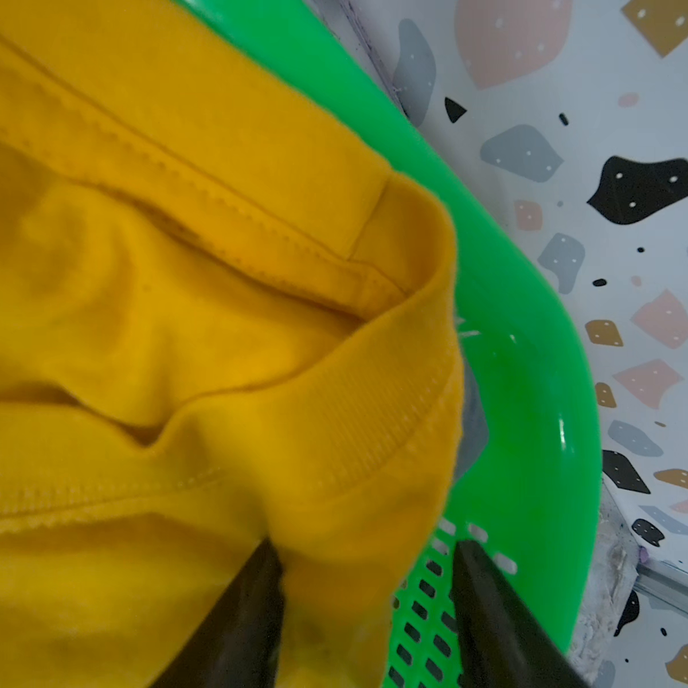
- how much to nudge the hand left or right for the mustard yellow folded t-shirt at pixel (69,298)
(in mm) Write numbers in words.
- left by fifty-nine millimetres
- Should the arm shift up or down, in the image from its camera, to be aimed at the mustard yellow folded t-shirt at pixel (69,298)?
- up
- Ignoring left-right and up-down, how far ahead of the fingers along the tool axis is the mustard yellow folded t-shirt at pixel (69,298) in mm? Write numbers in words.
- six millimetres
